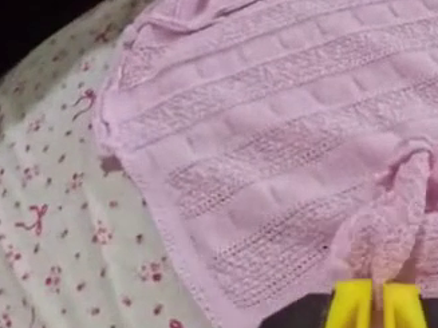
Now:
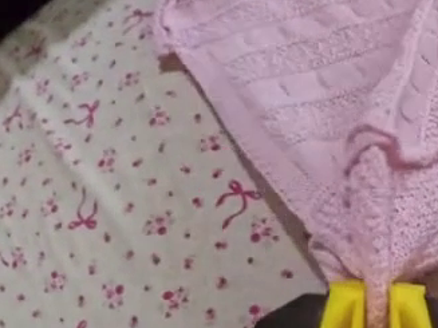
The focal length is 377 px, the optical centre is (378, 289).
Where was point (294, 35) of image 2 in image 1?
[246, 133]
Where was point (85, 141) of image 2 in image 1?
[33, 251]
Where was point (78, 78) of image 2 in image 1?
[29, 171]
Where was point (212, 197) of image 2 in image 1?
out of view
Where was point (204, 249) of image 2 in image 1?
out of view
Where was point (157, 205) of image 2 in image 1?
out of view
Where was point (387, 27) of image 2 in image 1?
[355, 122]
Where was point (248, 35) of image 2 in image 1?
[197, 132]
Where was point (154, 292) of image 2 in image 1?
out of view
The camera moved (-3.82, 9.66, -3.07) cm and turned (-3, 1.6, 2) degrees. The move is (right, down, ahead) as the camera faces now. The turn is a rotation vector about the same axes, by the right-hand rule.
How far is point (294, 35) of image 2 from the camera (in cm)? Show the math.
In image 1: (246, 133)
Lens distortion: too large to triangulate
Depth ≈ 29.0 cm
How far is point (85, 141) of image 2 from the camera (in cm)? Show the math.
In image 1: (33, 251)
Lens distortion: too large to triangulate
Depth ≈ 25.7 cm
